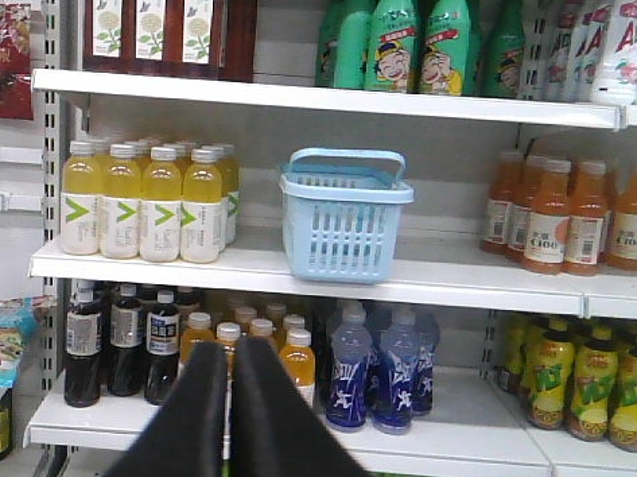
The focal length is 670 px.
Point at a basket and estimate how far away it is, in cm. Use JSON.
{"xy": [341, 209], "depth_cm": 99.9}
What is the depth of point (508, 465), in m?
1.117
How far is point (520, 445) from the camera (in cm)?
117.6
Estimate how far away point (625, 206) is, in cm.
122.7
